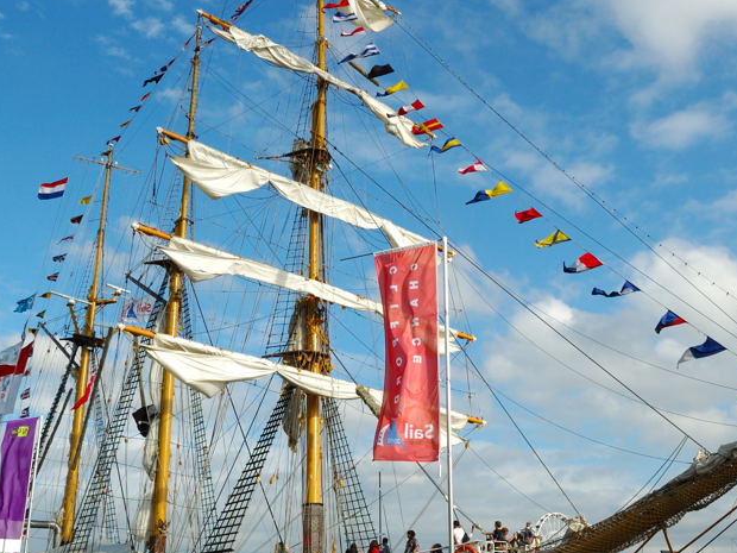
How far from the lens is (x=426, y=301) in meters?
12.2

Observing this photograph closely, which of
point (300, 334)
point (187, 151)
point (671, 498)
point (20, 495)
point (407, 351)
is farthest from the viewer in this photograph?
point (187, 151)

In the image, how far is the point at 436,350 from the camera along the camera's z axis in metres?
11.8

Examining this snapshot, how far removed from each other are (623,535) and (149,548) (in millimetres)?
20954

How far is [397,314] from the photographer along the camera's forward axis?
1222 centimetres

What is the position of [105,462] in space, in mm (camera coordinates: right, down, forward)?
(-10747, 7653, 35205)

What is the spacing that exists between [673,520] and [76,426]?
32.8 metres

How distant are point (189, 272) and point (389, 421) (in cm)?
1798

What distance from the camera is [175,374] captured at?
26.8 metres

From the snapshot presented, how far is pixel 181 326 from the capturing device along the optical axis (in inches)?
1462

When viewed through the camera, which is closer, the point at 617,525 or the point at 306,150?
the point at 617,525

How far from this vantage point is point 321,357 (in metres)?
27.9

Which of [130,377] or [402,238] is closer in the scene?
[402,238]

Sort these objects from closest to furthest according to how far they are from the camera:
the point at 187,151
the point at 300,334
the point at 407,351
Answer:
1. the point at 407,351
2. the point at 300,334
3. the point at 187,151

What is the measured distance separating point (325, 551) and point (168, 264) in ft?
52.8

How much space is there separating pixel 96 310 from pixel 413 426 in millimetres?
34360

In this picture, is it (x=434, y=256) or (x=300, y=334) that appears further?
(x=300, y=334)

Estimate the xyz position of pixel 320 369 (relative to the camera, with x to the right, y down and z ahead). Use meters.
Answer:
(-1.56, 3.08, 27.79)

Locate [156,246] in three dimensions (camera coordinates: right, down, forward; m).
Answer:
(-7.75, -1.05, 31.92)

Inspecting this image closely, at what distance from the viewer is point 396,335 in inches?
475

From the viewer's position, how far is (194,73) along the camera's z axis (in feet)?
133

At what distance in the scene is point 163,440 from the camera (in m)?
32.9

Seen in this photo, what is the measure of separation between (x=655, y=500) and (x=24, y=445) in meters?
15.0
